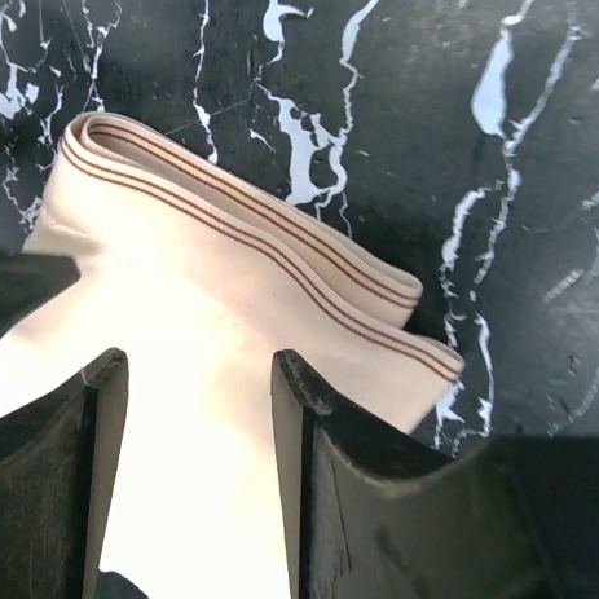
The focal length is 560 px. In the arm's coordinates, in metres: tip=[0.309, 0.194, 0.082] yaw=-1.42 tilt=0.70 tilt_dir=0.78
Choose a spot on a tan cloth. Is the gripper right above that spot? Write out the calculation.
Tan cloth: at (223, 281)
Going straight down, the gripper lands at: (272, 299)
Gap right in the picture ~ -0.019 m
Gap up in the picture ~ 0.004 m
Picture right, in the arm's axes = (cos(yaw), sin(yaw)) = (cos(-1.42), sin(-1.42)) = (0.150, -0.989)
Picture up, in the arm's axes = (-sin(yaw), cos(yaw)) = (0.989, 0.150)
Move = gap right * picture right + gap up * picture up = -0.019 * (0.150, -0.989) + 0.004 * (0.989, 0.150) = (0.001, 0.019) m
Target = tip + move = (0.309, 0.194) + (0.001, 0.019) = (0.310, 0.213) m
Length of the move = sqrt(0.001**2 + 0.019**2) = 0.019 m
Lined up (within 0.02 m)? 0.019 < 0.02, so yes
